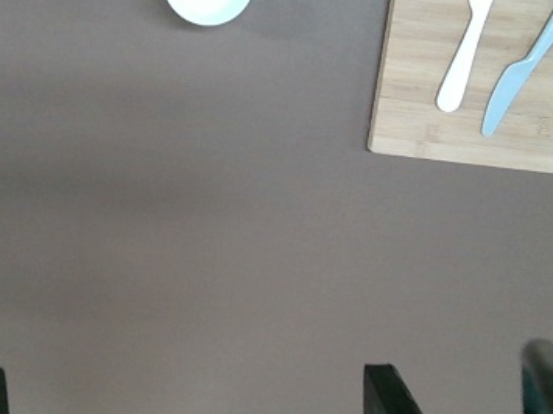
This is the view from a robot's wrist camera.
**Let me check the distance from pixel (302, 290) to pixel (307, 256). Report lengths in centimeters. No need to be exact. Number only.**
4

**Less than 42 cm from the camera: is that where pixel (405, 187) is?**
Nope

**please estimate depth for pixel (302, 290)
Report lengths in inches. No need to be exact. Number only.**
26

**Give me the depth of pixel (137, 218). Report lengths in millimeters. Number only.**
613

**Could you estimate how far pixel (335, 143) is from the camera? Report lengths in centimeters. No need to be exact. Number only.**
61

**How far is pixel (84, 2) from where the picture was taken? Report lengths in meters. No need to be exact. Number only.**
0.55

